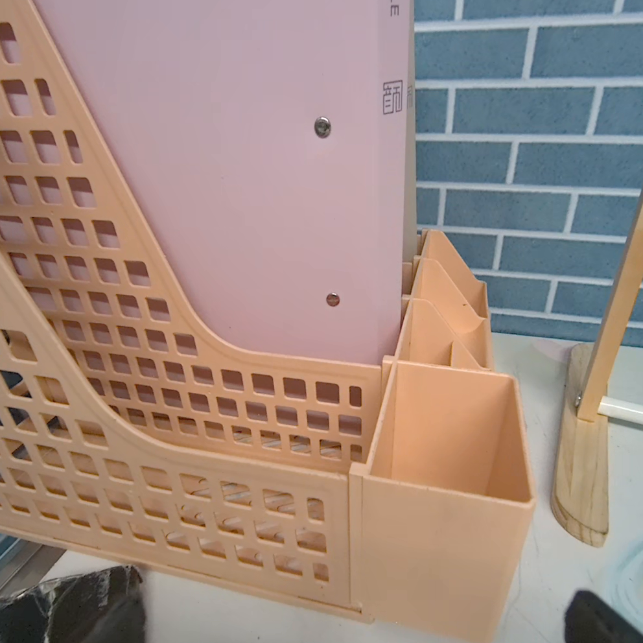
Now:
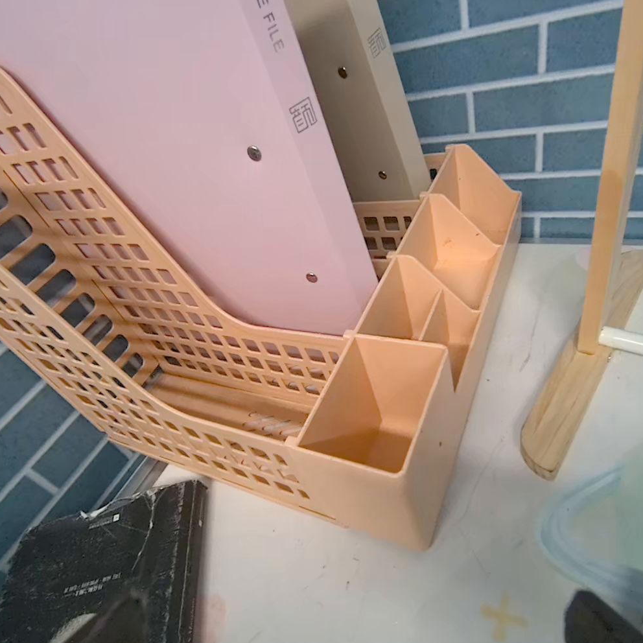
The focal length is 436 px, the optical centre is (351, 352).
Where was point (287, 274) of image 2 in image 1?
[303, 292]
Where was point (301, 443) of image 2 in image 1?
[372, 471]
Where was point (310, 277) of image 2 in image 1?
[331, 299]
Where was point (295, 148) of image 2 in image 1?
[376, 130]
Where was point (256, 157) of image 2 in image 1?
[323, 132]
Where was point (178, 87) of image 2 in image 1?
[257, 26]
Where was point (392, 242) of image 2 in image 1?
hidden
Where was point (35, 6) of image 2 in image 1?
out of view
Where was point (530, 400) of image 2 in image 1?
[544, 466]
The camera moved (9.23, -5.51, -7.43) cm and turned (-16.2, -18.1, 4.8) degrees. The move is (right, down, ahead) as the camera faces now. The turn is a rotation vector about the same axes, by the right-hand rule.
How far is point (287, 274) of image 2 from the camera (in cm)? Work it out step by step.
Same point in image 1: (303, 292)
Lens distortion: small
With the camera's turn undone = (303, 292) rotated by (16.2, 18.1, -4.8) degrees = (434, 153)
Parallax in x = 434 − 287 = 147 px
Pixels from centre = 434 − 351 = 83 px
Depth = (focal length × move right − pixels from centre × move ahead) / parallax = (436 × 9.23 − 83 × (-7.43)) / 147 = (4024.28 − (-616.69)) / 147 = 4640.97 / 147 = 31.6 cm
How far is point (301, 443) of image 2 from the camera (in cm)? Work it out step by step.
Same point in image 1: (372, 471)
Lens distortion: small, but non-square pixels can throw off triangulation
Depth by eye ≈ 24.4 cm
